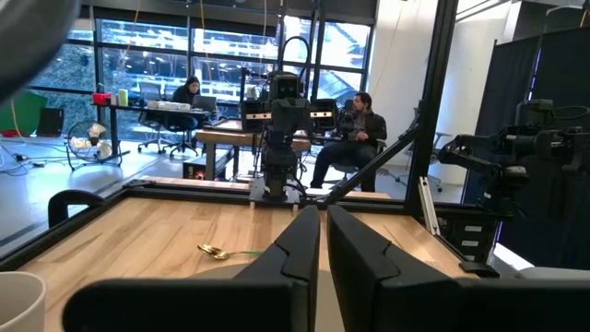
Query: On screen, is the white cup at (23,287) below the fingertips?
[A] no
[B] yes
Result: B
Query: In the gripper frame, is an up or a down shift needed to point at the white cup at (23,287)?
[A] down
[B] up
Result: A
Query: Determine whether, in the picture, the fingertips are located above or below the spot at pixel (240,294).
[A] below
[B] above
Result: B
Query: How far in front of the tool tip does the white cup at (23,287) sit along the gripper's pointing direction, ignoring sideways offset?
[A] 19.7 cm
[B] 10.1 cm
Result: B
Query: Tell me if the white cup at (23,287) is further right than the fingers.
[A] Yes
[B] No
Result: B
